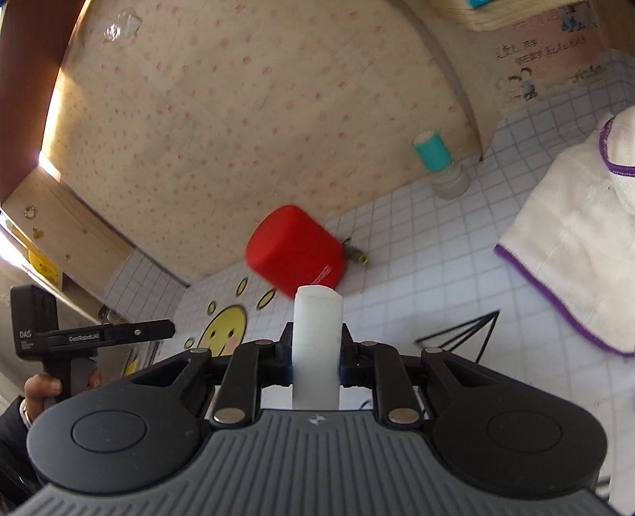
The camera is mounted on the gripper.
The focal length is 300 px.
Side to side, the width of the red cylindrical speaker is about 3.8 inches.
From the lens, the red cylindrical speaker is about 10.1 inches away.
